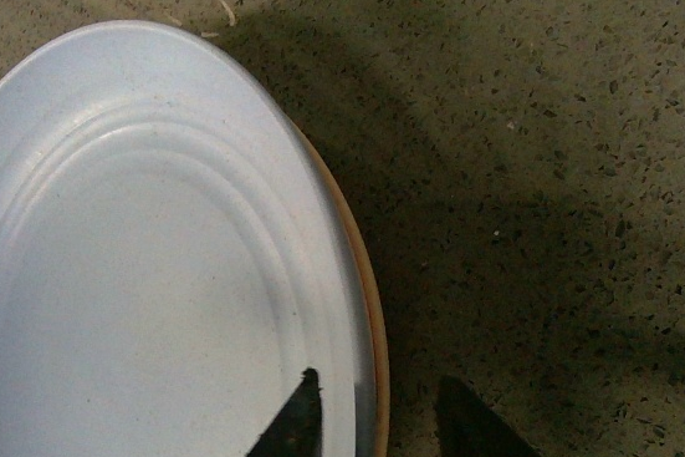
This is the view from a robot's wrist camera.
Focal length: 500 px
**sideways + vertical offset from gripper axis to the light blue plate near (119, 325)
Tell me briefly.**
Shift 8.0 cm left and 2.9 cm down.

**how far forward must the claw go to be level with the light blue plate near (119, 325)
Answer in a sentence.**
The remaining forward travel before the fingers are even with the light blue plate near (119, 325) is 6.3 cm.

